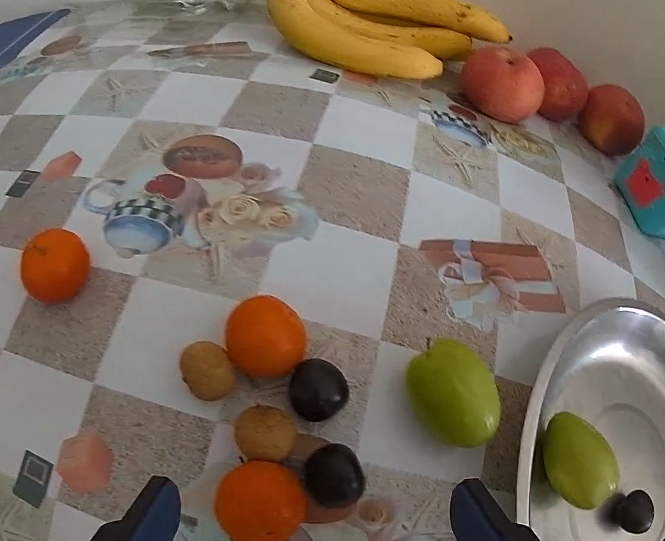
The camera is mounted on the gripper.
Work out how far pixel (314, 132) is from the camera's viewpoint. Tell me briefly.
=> Pixel (314, 132) appears at a camera distance of 0.268 m.
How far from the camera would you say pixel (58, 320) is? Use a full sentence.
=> From the viewpoint of this photo, pixel (58, 320) is 0.180 m away.
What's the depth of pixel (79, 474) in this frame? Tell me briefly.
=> Pixel (79, 474) appears at a camera distance of 0.142 m.
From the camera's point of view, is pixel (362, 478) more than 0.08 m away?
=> yes
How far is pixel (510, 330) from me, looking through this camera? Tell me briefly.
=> The camera is separated from pixel (510, 330) by 0.217 m.
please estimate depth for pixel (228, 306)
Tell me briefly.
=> The depth at pixel (228, 306) is 0.199 m.
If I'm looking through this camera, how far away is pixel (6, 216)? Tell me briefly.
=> The range from the camera to pixel (6, 216) is 0.209 m.
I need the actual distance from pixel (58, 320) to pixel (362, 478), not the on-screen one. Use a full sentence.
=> The real-world distance between pixel (58, 320) and pixel (362, 478) is approximately 0.173 m.
